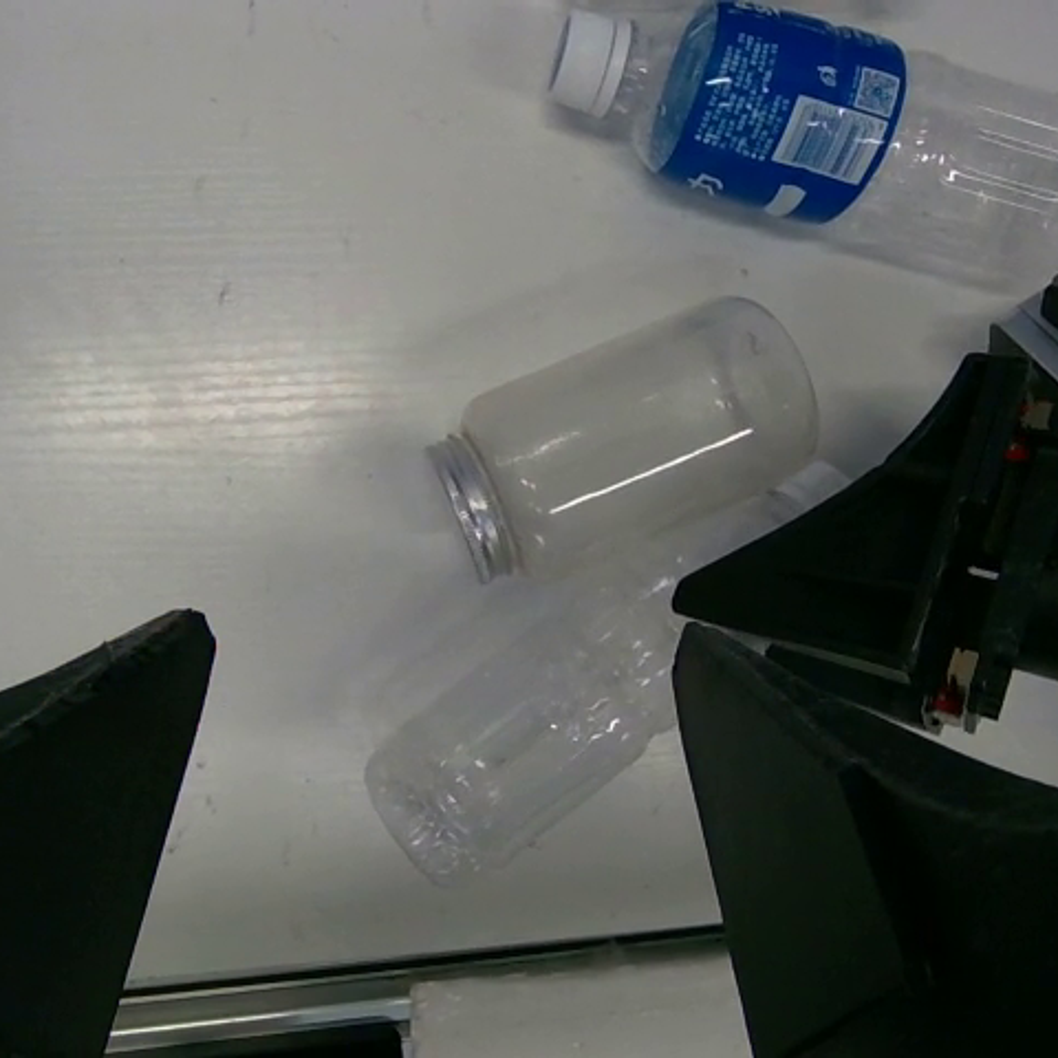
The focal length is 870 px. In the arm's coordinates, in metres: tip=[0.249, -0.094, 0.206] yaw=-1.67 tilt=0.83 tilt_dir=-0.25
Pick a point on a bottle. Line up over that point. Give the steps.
Bottle: pixel (951, 170)
Spot straight below the gripper: (382, 546)
Gap right in the image ≈ 0.195 m
Gap up in the image ≈ 0.136 m
Image right, in the arm's axes = (cos(yaw), sin(yaw)) = (cos(-1.67), sin(-1.67)) = (-0.099, -0.995)
Image up, in the arm's axes = (-sin(yaw), cos(yaw)) = (0.995, -0.099)
Move = gap right · image right + gap up · image up = 0.195 · (-0.099, -0.995) + 0.136 · (0.995, -0.099) = (0.116, -0.207) m
New position = tip + move = (0.249, -0.094) + (0.116, -0.207) = (0.365, -0.301) m
Distance to move = √(0.116² + (-0.207)²) = 0.237 m
Lined up to begin with (within 0.02 m)? 0.237 ≥ 0.02, so no
